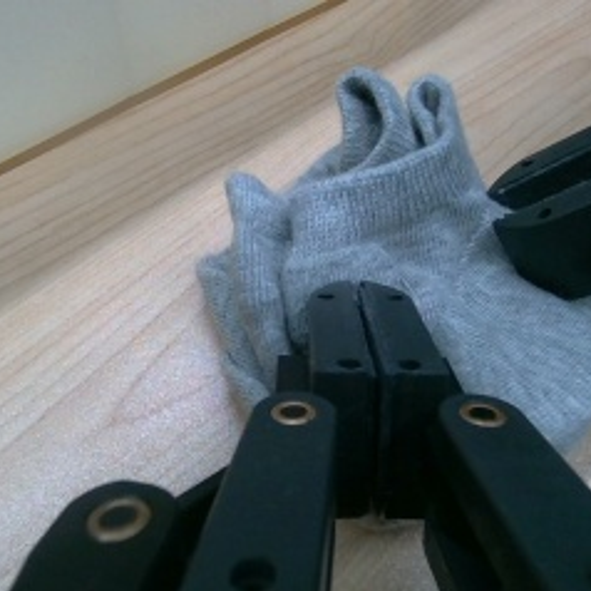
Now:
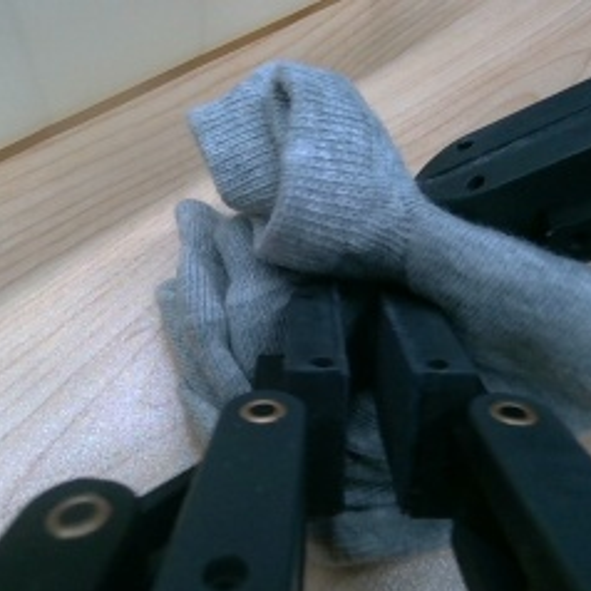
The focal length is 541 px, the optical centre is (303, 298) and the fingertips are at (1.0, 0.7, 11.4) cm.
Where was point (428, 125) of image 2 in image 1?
[484, 89]
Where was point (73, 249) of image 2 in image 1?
[158, 203]
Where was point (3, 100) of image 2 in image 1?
[96, 71]
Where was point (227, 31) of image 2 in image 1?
[289, 9]
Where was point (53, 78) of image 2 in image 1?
[138, 50]
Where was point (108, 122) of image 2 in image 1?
[183, 93]
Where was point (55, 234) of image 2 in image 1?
[142, 191]
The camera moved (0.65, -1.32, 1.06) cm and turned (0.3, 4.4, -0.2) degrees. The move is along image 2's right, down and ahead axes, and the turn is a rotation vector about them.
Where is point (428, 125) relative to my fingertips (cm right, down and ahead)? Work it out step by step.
In image 1: (484, 89)
Lens distortion: small
Without the rotation = (484, 89) rotated by (-0.3, -4.4, 0.2) degrees = (439, 97)
Disparity in y = 97 − 125 = -28 px
Pixels from centre = 97 − 298 = -201 px
Depth = (focal length × move down − pixels from centre × move ahead) / disparity = (541 × (-1.32) − (-201) × 1.06) / (-28) = (-714.12 − (-213.06)) / (-28) = -501.06 / (-28) = 17.9 cm
Right of the camera = (x − centre x) × depth / focal length = (428 − 303) × 17.9 / 541 = 4.1 cm
Down from the camera = (y − centre y) × depth / focal length = (125 − 298) × 17.9 / 541 = -5.7 cm
From the fingertips = (right, down, depth) − fingertips = (4.1, -5.7, 17.9) − (1.0, 0.7, 11.4) = (3.1, -6.4, 6.5) cm
Between the fingers? no
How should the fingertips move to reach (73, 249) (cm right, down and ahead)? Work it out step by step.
In image 1: (158, 203)
Lens distortion: small
Without the rotation = (158, 203) rotated by (-0.3, -4.4, 0.2) degrees = (113, 203)
Disparity in y = 203 − 249 = -46 px
Pixels from centre = 203 − 298 = -95 px
Depth = (focal length × move down − pixels from centre × move ahead) / disparity = (541 × (-1.32) − (-95) × 1.06) / (-46) = (-714.12 − (-100.7)) / (-46) = -613.42 / (-46) = 13.3 cm
Right of the camera = (x − centre x) × depth / focal length = (73 − 303) × 13.3 / 541 = -5.7 cm
Down from the camera = (y − centre y) × depth / focal length = (249 − 298) × 13.3 / 541 = -1.2 cm
From the fingertips = (right, down, depth) − fingertips = (-5.7, -1.2, 13.3) − (1.0, 0.7, 11.4) = (-6.7, -1.9, 1.9) cm
Between the fingers? no
